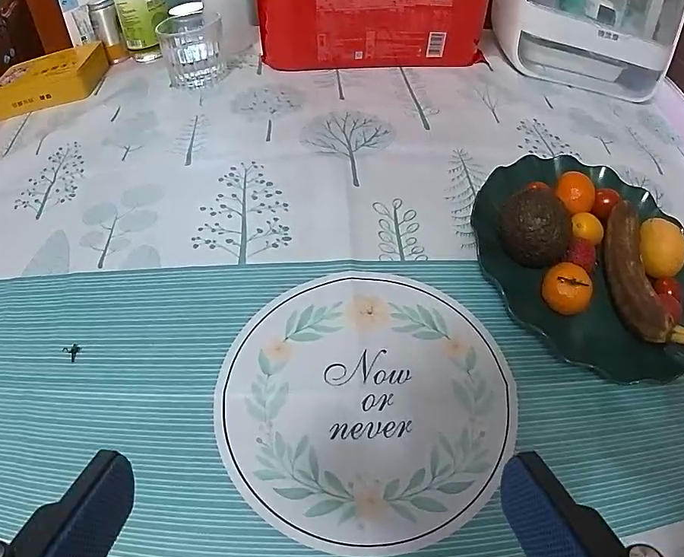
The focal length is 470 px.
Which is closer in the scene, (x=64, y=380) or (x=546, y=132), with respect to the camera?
(x=64, y=380)

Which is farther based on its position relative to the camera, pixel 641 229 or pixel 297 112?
pixel 297 112

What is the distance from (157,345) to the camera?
320mm

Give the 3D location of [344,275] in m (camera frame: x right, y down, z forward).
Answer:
(0.002, -0.003, 0.361)

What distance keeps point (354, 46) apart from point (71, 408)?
50.1cm

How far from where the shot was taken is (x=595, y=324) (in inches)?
12.93

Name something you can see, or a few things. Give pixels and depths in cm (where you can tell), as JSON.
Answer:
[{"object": "yellow box", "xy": [49, 78], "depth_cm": 51.4}, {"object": "dark green plate", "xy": [596, 352], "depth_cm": 30.6}, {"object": "drinking glass", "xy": [190, 52]}]

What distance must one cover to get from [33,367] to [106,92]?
1.381 ft

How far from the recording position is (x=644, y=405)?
0.968 feet

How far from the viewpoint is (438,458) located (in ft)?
0.90

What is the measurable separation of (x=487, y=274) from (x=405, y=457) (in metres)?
0.14

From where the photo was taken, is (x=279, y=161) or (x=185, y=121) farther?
(x=185, y=121)

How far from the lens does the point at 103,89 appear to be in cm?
55.9

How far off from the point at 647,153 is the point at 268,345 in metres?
0.52

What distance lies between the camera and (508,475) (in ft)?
0.35

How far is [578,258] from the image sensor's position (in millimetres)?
335

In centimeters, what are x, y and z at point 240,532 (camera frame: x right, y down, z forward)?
(-5.9, 15.0, 24.4)

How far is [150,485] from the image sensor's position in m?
0.26
